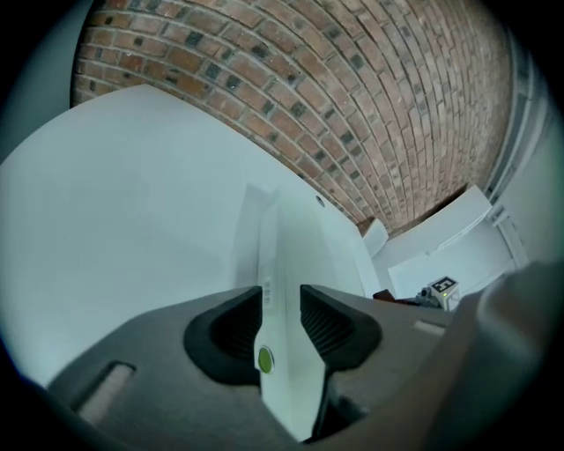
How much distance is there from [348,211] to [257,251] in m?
0.727

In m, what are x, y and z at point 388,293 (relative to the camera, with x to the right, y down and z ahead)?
(0.246, 0.162, 0.237)

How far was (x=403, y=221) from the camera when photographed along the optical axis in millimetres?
940

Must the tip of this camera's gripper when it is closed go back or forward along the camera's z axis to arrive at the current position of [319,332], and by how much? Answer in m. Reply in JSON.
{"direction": "back", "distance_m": 0.037}

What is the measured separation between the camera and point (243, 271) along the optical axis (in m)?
0.165

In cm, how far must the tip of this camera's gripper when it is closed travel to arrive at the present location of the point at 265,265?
6.2

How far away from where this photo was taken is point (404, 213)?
844 mm

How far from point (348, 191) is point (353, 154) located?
20.6 cm

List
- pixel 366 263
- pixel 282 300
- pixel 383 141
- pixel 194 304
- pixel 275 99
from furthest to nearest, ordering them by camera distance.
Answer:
pixel 366 263 > pixel 383 141 > pixel 275 99 > pixel 282 300 > pixel 194 304

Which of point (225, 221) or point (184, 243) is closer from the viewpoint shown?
point (184, 243)

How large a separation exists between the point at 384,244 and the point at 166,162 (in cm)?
149.5

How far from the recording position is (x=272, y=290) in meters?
0.134

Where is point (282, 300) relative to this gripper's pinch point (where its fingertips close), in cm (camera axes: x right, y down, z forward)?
(-0.7, 2.1, 0.8)

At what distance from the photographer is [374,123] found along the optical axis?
352 millimetres

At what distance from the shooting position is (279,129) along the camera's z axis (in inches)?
14.78

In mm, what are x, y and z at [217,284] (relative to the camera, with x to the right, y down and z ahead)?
(-72, 69, 134)

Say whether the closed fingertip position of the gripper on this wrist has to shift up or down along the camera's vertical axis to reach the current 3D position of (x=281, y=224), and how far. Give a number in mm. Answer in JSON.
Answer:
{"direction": "up", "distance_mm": 52}

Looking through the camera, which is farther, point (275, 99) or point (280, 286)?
point (275, 99)

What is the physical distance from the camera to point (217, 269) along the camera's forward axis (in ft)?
0.469

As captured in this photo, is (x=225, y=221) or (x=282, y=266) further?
(x=225, y=221)

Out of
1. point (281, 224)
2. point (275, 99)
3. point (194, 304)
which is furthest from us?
point (275, 99)

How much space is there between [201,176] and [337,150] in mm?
467

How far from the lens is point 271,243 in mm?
176

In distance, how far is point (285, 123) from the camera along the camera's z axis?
1.184 feet

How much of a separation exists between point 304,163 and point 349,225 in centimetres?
43.8

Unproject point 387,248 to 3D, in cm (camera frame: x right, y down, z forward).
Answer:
(98.9, 23.8, 103.8)

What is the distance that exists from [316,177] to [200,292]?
1.820 feet
